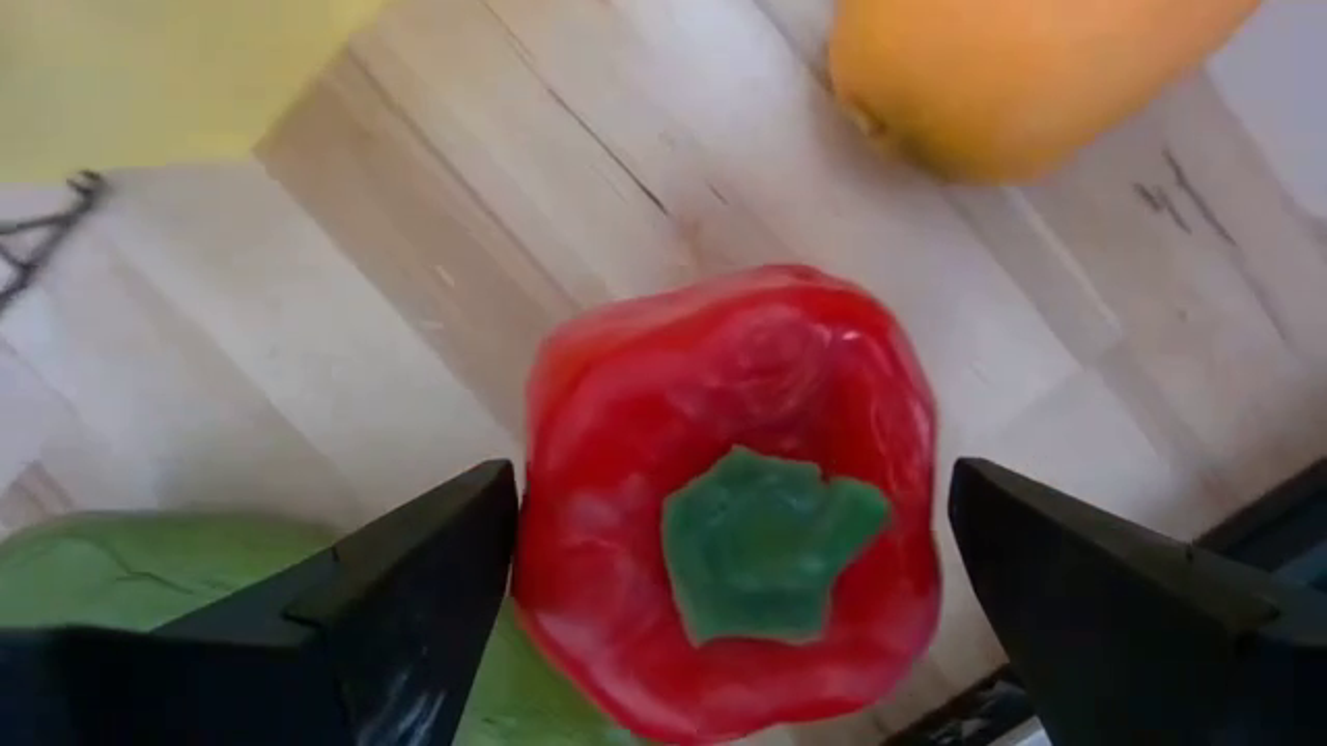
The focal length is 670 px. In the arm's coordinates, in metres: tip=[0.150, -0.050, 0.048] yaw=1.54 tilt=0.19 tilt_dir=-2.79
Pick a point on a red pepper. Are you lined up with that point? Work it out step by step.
Red pepper: at (724, 498)
Spot straight below the gripper: (731, 490)
Offset right in the image ≈ -0.001 m
Offset up in the image ≈ 0.005 m
Image right, in the arm's axes = (cos(yaw), sin(yaw)) = (cos(1.54), sin(1.54)) = (0.031, 1.000)
Image up, in the arm's axes = (-sin(yaw), cos(yaw)) = (-1.000, 0.031)
Move = offset right * image right + offset up * image up = -0.001 * (0.031, 1.000) + 0.005 * (-1.000, 0.031) = (-0.005, -0.001) m
Target = tip + move = (0.150, -0.050) + (-0.005, -0.001) = (0.145, -0.051) m
Length of the move = sqrt((-0.005)^2 + (-0.001)^2) = 0.005 m
Lined up (within 0.02 m)? 0.005 < 0.02, so yes
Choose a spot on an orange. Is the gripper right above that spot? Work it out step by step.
Orange: at (1029, 75)
Spot straight below the gripper: (731, 490)
Offset right in the image ≈ 0.046 m
Offset up in the image ≈ 0.066 m
Image right, in the arm's axes = (cos(yaw), sin(yaw)) = (cos(1.54), sin(1.54)) = (0.031, 1.000)
Image up, in the arm's axes = (-sin(yaw), cos(yaw)) = (-1.000, 0.031)
Move = offset right * image right + offset up * image up = 0.046 * (0.031, 1.000) + 0.066 * (-1.000, 0.031) = (-0.065, 0.048) m
Target = tip + move = (0.150, -0.050) + (-0.065, 0.048) = (0.085, -0.002) m
Length of the move = sqrt((-0.065)^2 + 0.048^2) = 0.081 m
Lined up (within 0.02 m)? 0.081 >= 0.02, so no
